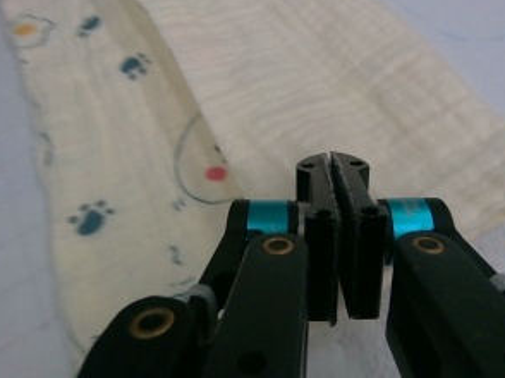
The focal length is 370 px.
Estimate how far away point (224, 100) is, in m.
0.166
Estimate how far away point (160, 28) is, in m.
0.193
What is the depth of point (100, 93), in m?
0.176
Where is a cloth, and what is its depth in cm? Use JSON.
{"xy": [263, 47], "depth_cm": 18.0}
